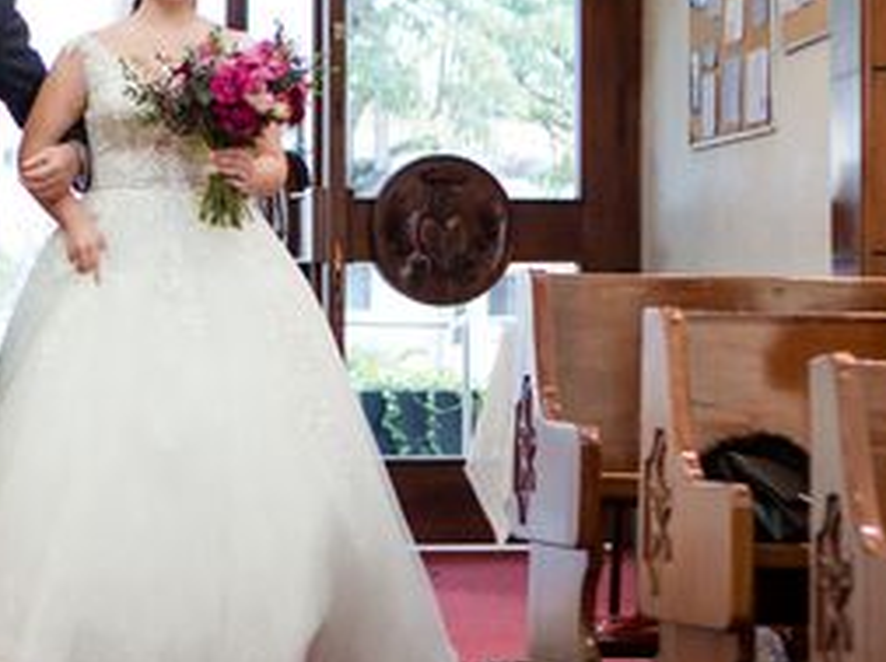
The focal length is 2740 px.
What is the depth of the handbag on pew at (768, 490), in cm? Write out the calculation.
Edge pixels: (764, 430), (764, 542)
Real span ≈ 19.6 cm
Span in pixels = 542 - 430 = 112 px
Distance = focal length * real span / span in pixels = 2740 * 19.6 / 112 = 479.5 cm
